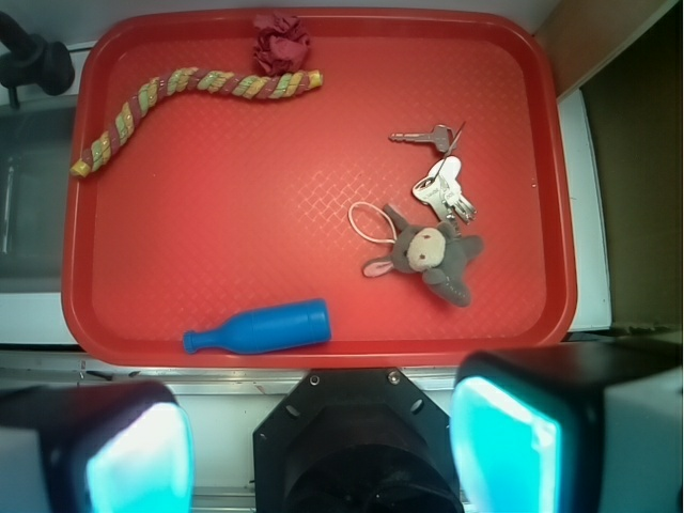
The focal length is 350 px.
Prompt: the depth at the grey plush keychain near <430, 252> (cm)? No need to be exact. Return JSON.
Response: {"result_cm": 26}

Prompt: Distance of the grey plush keychain near <430, 252> relative to the blue bottle near <262, 326> (cm)? No need to be exact. Return JSON.
Response: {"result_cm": 13}

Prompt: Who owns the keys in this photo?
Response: The photo can't tell us who owns the keys.

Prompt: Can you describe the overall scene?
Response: A red tray holds a few loose items, including a twisted rope, a crumpled dark red piece of material, a blue bottle, and some keys with a grey plush animal. Dark gripper parts with glowing cyan areas reach in from the bottom of the view.

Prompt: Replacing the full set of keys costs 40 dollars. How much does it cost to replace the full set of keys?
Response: Replacing the full set of keys costs 40 dollars.

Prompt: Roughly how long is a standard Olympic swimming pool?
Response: A standard Olympic swimming pool is 50 metres long.

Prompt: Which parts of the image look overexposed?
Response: The glowing cyan areas near the bottom left and bottom right look overexposed.

